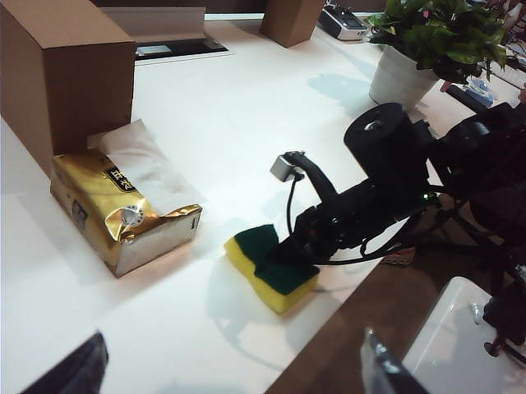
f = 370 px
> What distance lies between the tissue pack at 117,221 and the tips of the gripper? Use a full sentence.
The tissue pack at 117,221 sits 11.8 inches from the gripper's fingertips.
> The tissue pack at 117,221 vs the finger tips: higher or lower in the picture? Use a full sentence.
The tissue pack at 117,221 is higher in the picture.
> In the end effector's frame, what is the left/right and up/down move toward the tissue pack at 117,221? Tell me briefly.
Shift 5.5 inches left and 4.5 inches down.
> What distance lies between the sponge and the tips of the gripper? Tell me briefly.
The sponge sits 12.6 inches from the gripper's fingertips.
